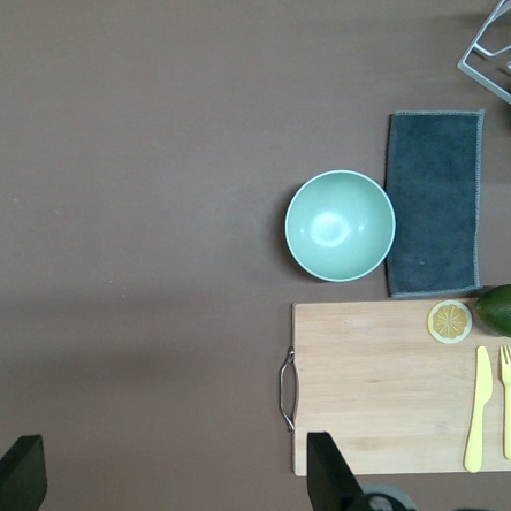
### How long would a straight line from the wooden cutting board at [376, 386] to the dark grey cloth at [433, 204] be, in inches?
9.9 in

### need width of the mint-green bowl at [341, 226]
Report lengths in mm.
133 mm

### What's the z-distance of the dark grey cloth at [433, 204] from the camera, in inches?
22.8 in

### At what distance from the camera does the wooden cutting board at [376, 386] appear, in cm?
59.2 cm

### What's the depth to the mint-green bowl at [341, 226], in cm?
57.4 cm

